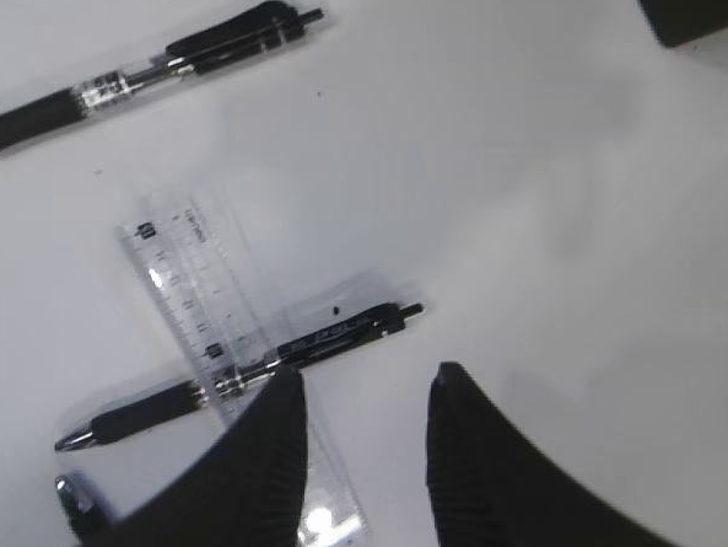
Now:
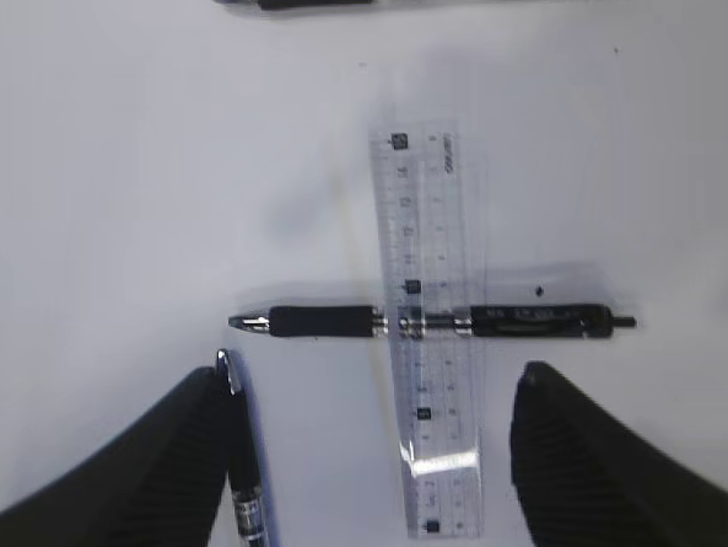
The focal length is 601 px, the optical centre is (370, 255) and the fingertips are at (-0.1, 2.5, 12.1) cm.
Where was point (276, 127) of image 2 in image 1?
[37, 255]
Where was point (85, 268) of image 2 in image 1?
out of view
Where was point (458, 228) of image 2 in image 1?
[233, 285]
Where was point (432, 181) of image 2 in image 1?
[192, 254]
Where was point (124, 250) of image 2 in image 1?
out of view
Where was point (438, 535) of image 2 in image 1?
out of view
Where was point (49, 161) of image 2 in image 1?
out of view
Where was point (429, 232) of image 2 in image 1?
[208, 298]
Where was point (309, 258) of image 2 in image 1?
[113, 361]
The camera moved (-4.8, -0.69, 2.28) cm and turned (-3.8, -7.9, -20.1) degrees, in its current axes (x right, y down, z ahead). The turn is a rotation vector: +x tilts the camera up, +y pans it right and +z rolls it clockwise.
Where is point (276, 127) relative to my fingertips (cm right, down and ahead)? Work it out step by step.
Match in image 1: (37, 255)
Lens distortion: small
Without the rotation = (37, 255) rotated by (3.8, 7.9, 20.1) degrees = (160, 122)
Disparity in x = 160 − 276 = -116 px
Pixels from centre = 160 − 370 = -210 px
Depth = (focal length × move right − pixels from centre × move ahead) / disparity = (601 × (-4.8) − (-210) × 2.28) / (-116) = (-2884.8 − (-478.8)) / (-116) = -2406 / (-116) = 20.7 cm
Right of the camera = (x − centre x) × depth / focal length = (276 − 370) × 20.7 / 601 = -3.2 cm
Down from the camera = (y − centre y) × depth / focal length = (127 − 255) × 20.7 / 601 = -4.4 cm
From the fingertips = (right, down, depth) − fingertips = (-3.2, -4.4, 20.7) − (-0.1, 2.5, 12.1) = (-3.1, -6.9, 8.6) cm
Between the fingers? no
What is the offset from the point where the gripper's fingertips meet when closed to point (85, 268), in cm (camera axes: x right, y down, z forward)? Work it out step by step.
Match in image 1: out of view, so can't triangulate
Depth ≈ 23.0 cm
Right of the camera = (x − centre x) × depth / focal length = (85 − 370) × 23.0 / 601 = -10.9 cm
Down from the camera = (y − centre y) × depth / focal length = (268 − 255) × 23.0 / 601 = 0.5 cm
From the fingertips = (right, down, depth) − fingertips = (-10.9, 0.5, 23.0) − (-0.1, 2.5, 12.1) = (-10.8, -2.0, 10.9) cm
Between the fingers? no
